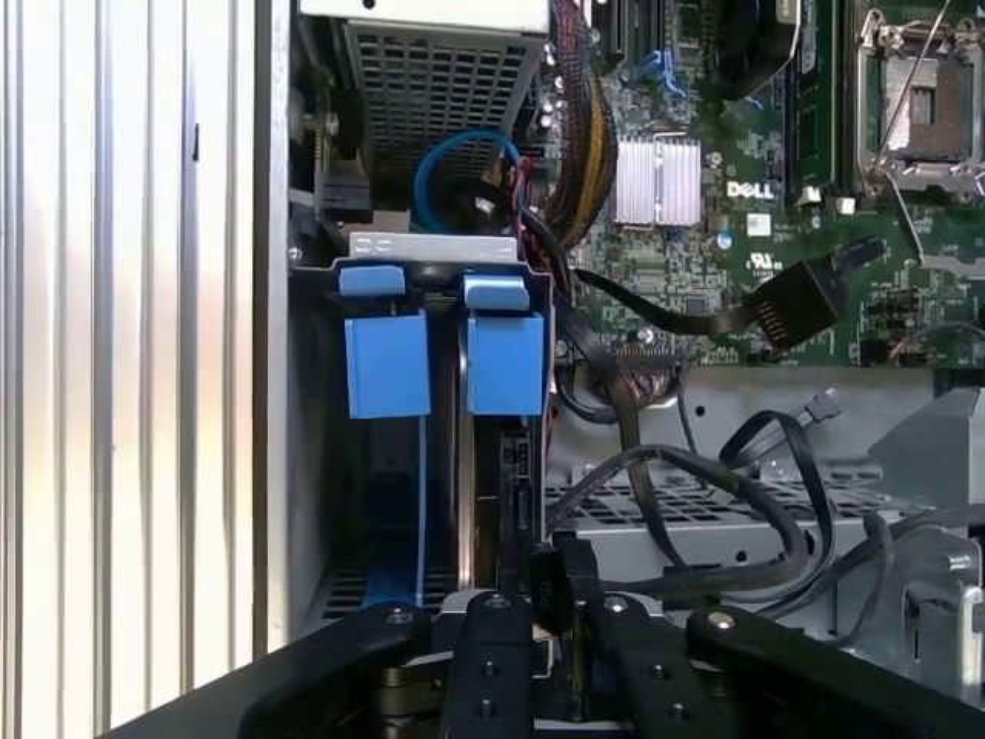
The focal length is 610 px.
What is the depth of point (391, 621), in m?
0.107
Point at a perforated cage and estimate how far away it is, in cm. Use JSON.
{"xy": [433, 83], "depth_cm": 17.8}
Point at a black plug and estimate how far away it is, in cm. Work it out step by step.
Position in the image: (798, 304)
Opposite edges: (808, 261), (841, 318)
Span in pixels = sqrt((841 - 808)^2 + (318 - 261)^2) = 66 px
True span: about 3.0 cm
Distance = focal length * true span / span in pixels = 610 * 3.0 / 66 = 27.7 cm
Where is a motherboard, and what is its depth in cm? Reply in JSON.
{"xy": [785, 173], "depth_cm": 31.6}
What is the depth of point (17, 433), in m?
0.288
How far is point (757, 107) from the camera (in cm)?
31.4
